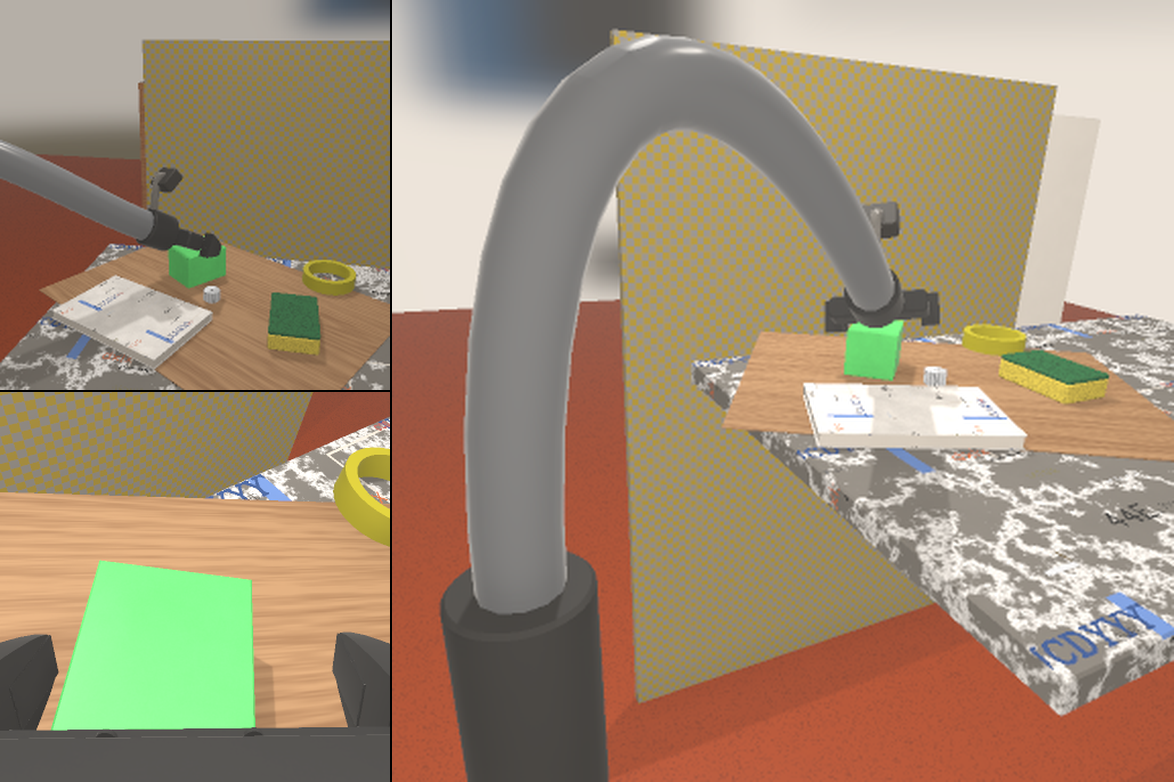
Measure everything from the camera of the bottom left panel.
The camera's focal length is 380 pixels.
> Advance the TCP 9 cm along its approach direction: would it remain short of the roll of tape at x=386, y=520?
yes
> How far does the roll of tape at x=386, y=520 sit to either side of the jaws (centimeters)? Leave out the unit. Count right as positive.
+12.8
